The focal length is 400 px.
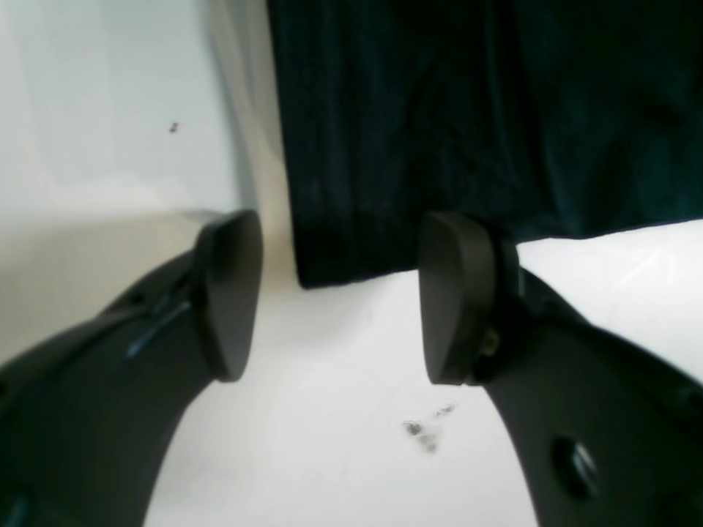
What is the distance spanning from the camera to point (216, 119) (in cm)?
11.1

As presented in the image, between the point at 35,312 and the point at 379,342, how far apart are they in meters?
0.10

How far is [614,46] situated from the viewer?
5.12 inches

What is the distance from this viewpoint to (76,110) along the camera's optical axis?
10.6 centimetres

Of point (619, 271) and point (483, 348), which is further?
point (619, 271)

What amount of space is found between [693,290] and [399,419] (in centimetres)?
11.3

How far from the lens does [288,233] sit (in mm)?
116

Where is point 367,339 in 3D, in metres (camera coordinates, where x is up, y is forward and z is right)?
(-0.023, 0.121, 0.005)

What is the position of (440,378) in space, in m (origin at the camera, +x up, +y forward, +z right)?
(-0.026, 0.090, 0.020)

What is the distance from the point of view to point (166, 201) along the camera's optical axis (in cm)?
11.0

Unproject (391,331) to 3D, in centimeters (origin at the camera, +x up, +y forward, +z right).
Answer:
(-2.1, 12.2, 1.2)

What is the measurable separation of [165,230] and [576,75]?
136 mm

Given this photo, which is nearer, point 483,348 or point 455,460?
point 483,348

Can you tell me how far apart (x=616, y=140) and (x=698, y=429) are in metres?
0.11

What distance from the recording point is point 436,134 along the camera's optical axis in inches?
4.74

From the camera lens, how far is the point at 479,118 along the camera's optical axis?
0.401 ft

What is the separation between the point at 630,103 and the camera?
0.431ft

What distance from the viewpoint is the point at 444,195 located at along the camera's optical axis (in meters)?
0.12

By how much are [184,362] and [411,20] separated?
0.366 ft

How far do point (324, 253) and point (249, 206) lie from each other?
2.5 centimetres
